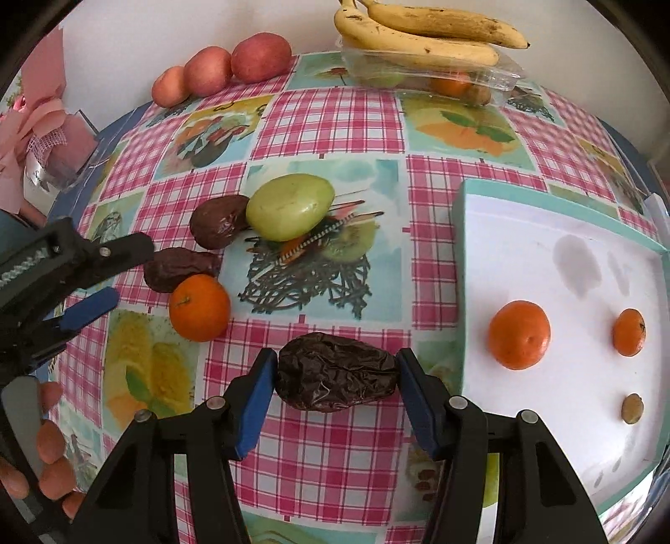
Q1. Looking from the camera, how much further away is the spot at <250, 145> than the spot at <248, 413>, in mm? Roughly is fine.
A1. 105 mm.

Q2. Looking from the camera, how much further away is the spot at <138, 203> than the spot at <304, 232>, in mm? Roughly is fine.
A2. 49 mm.

Q3. Looking from the camera, how much further away is the spot at <169, 387> than the spot at <511, 372>, in mm? Roughly is fine.
A3. 22 mm.

Q4. From the spot at <169, 387>, how far is the spot at <130, 414>, in mm? Roughly is fine.
A4. I'd say 54 mm.

Q5. How far is the spot at <130, 414> from me, looking through this camera, in mm? Roughly is fine.
A5. Looks like 127 mm.

Q6. Estimate, in the real 3D scene, the distance from the spot at <511, 372> to the spot at <138, 203>. Report lengths in mm. Roughly is fine.
A6. roughly 317 mm

